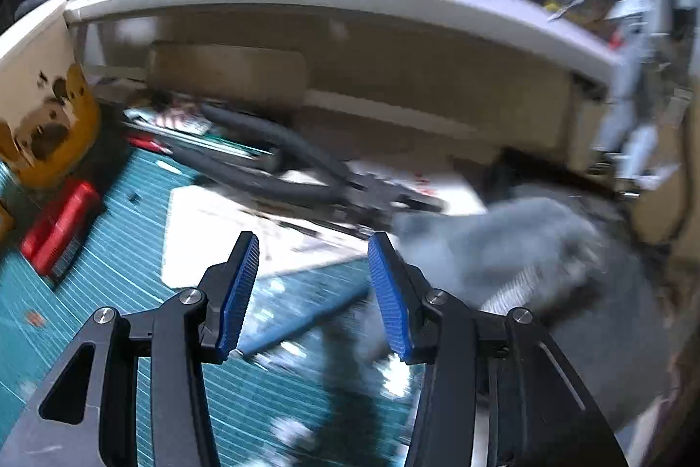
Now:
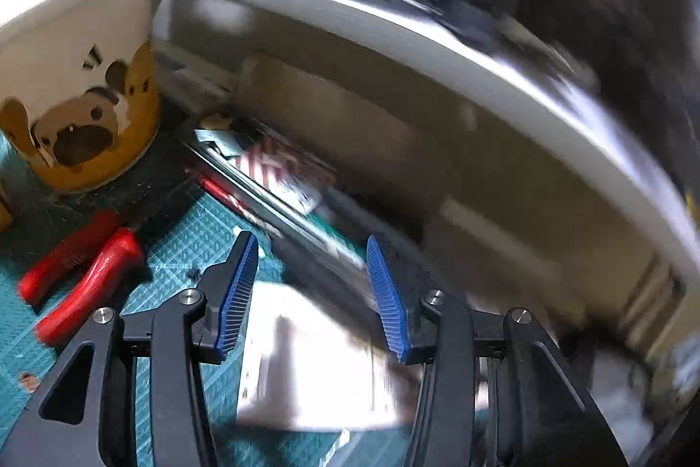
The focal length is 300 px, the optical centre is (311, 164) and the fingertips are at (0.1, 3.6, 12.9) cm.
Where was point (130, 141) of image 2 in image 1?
[81, 132]
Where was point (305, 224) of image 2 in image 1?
[203, 142]
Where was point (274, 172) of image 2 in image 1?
[179, 118]
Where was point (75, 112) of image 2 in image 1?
[39, 116]
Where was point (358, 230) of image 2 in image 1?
[245, 133]
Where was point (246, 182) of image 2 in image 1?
[161, 130]
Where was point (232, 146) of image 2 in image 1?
[151, 113]
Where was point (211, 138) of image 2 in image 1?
[136, 113]
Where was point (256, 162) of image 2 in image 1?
[167, 116]
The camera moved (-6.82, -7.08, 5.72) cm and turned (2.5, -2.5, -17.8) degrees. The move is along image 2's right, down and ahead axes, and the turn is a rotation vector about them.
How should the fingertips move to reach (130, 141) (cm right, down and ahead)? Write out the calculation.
In image 1: (81, 132)
Lens distortion: too large to triangulate
Estimated depth ≈ 19.4 cm
Right of the camera ≈ -13.4 cm
Down from the camera ≈ -1.7 cm
From the fingertips = (right, down, depth) - fingertips = (-13.4, -1.7, 19.4) - (0.1, 3.6, 12.9) = (-13.5, -5.3, 6.5) cm
Between the fingers? no
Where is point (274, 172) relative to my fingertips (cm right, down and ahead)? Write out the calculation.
In image 1: (179, 118)
Lens distortion: too large to triangulate
Estimated depth ≈ 20.7 cm
Right of the camera = (x - centre x) · depth / focal length = (274 - 311) · 20.7 / 300 = -2.6 cm
Down from the camera = (y - centre y) · depth / focal length = (172 - 164) · 20.7 / 300 = 0.6 cm
From the fingertips = (right, down, depth) - fingertips = (-2.6, 0.6, 20.7) - (0.1, 3.6, 12.9) = (-2.7, -3.0, 7.8) cm
Between the fingers? no
